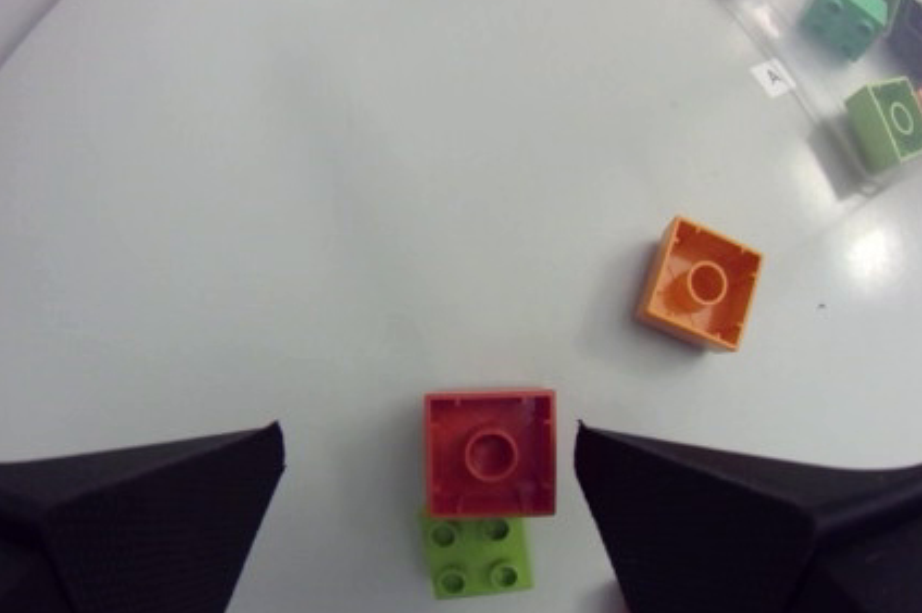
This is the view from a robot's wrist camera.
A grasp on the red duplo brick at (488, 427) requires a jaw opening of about 3cm.
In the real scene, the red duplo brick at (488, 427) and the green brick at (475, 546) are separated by 5cm, point to point.
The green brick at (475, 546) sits 13cm from the camera.
